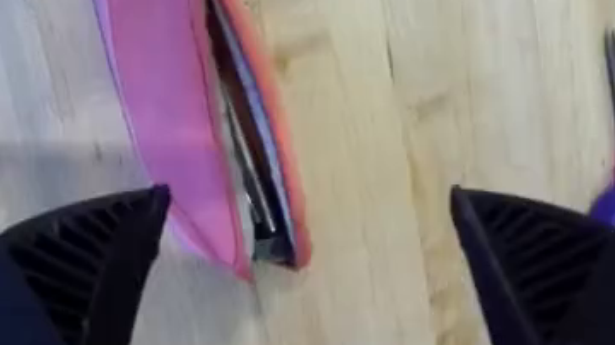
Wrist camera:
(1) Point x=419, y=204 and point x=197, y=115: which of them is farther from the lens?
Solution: Point x=419, y=204.
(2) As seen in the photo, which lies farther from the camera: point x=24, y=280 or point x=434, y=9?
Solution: Point x=434, y=9.
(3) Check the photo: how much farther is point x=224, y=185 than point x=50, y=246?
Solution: 6.7 in.
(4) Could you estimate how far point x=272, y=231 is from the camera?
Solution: 14.5 in.
